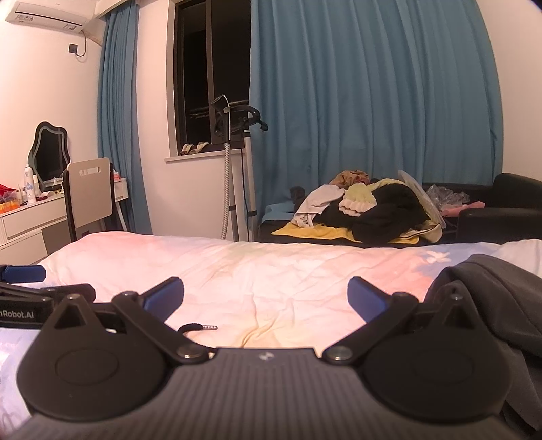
- nearest to cam (pixel (387, 156)|pixel (145, 121)): pixel (387, 156)
- nearest to cam (pixel (406, 280)|pixel (444, 176)): pixel (406, 280)
- nearest to cam (pixel (309, 332)|pixel (431, 100)): pixel (309, 332)
- depth of pixel (269, 87) (meters): 1.35
